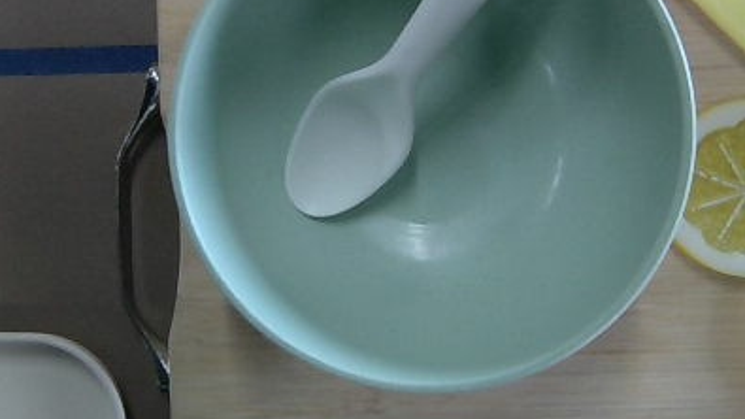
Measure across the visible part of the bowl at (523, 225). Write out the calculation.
Real size ≈ 13.5 cm
Opposite edges: (189, 37), (675, 229)
Size in the image = sqrt((675 - 189)^2 + (229 - 37)^2) = 523 px
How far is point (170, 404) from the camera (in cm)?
30.6
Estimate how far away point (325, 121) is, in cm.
26.7
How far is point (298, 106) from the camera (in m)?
0.273
